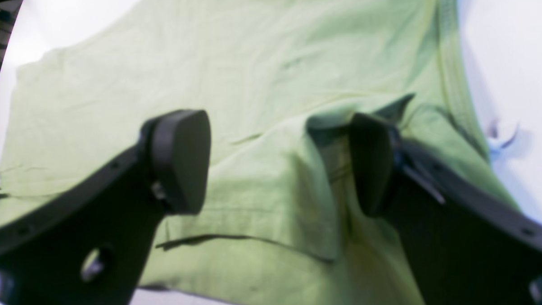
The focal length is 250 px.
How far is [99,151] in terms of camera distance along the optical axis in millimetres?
272

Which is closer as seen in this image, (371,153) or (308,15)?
(371,153)

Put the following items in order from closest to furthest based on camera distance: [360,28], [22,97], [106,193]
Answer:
[106,193] < [360,28] < [22,97]

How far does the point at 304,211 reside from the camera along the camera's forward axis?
0.136m

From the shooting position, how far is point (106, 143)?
0.268 metres

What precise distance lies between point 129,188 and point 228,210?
9.7cm

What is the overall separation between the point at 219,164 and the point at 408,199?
124 millimetres

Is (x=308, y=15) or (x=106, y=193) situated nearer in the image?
(x=106, y=193)

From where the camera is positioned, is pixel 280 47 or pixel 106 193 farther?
pixel 280 47

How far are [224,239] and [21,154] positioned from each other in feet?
1.335

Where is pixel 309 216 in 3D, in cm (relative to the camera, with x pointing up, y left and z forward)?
(-3.5, -2.1, 13.3)

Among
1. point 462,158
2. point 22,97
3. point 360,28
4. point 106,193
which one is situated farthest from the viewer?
point 22,97

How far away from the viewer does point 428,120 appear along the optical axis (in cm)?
11.0

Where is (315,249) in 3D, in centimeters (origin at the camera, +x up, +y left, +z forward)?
(-5.1, -2.4, 13.0)

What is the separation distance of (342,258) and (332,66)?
0.365ft

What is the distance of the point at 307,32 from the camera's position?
0.531ft

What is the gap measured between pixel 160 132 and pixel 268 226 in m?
0.092

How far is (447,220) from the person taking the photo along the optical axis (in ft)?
0.191

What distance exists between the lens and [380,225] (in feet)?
0.388

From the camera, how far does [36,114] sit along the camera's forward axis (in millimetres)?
376

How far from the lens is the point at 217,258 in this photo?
16.6 cm

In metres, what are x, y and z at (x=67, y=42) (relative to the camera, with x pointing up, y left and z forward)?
(0.163, 0.300, 0.367)

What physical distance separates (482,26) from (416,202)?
0.365 feet
